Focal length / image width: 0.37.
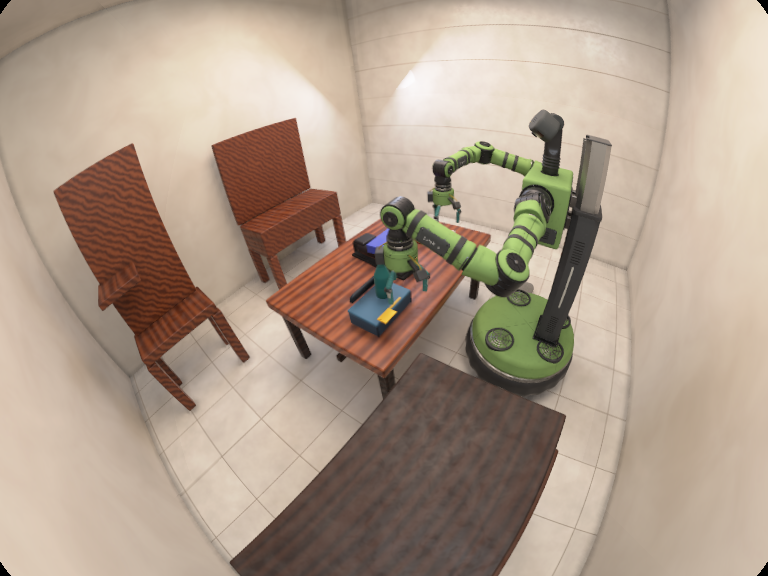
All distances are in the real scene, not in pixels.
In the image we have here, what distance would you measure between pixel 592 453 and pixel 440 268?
1.157 meters

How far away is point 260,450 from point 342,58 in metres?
3.112

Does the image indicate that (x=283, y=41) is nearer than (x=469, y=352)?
No

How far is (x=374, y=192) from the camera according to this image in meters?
3.085

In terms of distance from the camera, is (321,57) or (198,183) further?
(321,57)

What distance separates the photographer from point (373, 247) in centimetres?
128.4

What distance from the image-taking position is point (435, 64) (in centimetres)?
181.8

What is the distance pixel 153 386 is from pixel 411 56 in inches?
127.65

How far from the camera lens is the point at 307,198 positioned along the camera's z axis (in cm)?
207.9

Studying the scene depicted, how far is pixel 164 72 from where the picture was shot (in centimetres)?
102.8

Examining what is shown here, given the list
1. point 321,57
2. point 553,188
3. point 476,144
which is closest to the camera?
point 553,188

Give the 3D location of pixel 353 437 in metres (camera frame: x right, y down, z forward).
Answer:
(-0.076, 0.371, 0.636)

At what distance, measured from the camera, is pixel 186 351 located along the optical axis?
1.635 meters

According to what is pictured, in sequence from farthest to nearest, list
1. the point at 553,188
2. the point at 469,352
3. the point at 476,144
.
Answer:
the point at 469,352 > the point at 476,144 > the point at 553,188

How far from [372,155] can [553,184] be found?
2.414 m

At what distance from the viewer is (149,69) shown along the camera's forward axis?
93.6 cm

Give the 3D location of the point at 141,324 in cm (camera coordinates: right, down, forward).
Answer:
(-130.2, 19.6, 112.7)

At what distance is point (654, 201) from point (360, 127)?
9.018 feet

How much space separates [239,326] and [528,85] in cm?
272.4

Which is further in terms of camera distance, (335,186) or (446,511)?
(335,186)

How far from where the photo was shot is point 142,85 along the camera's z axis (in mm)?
956

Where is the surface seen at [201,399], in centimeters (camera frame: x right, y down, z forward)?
(-106.4, 65.0, 133.2)

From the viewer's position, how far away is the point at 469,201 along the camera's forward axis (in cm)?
245.5
